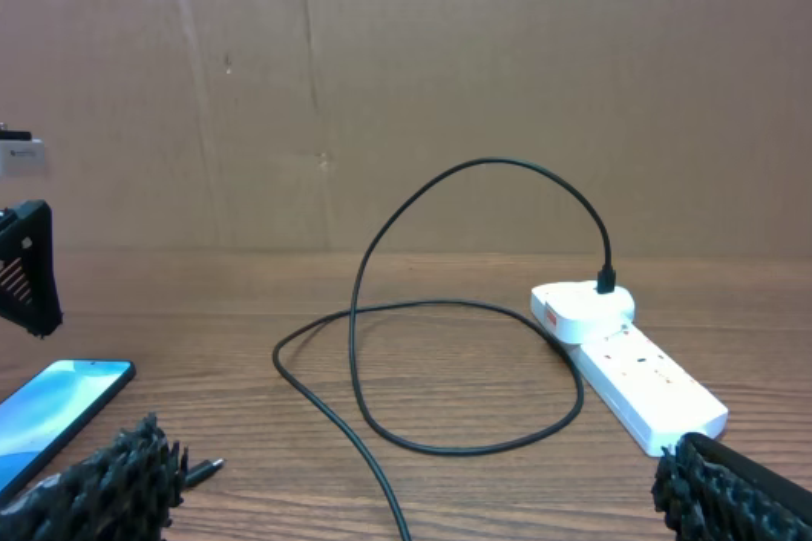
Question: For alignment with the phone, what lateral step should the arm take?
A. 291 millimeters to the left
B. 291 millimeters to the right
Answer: A. 291 millimeters to the left

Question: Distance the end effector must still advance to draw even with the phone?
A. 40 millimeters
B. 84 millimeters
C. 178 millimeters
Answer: C. 178 millimeters

